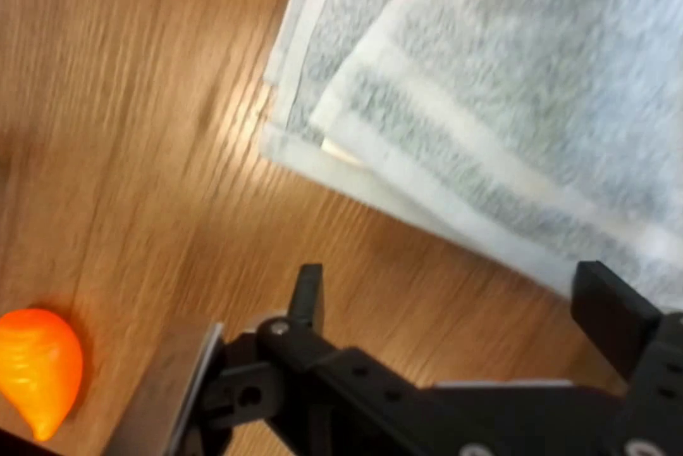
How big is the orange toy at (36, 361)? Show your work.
Physical size ~ 5.6 cm
Edge pixels: (2, 316), (71, 408)
Size in the image = sqrt((71 - 2)**2 + (408 - 316)**2) = 115 px
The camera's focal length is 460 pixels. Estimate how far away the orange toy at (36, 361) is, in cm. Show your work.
Distance = focal length * physical size / size in the image = 460 * 5.6 / 115 = 22.4 cm
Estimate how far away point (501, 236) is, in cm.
18.2
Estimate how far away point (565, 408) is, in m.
0.090
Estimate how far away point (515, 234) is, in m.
0.180
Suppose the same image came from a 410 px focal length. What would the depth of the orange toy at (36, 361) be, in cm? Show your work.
Distance = focal length * physical size / size in the image = 410 * 5.6 / 115 = 20.0 cm
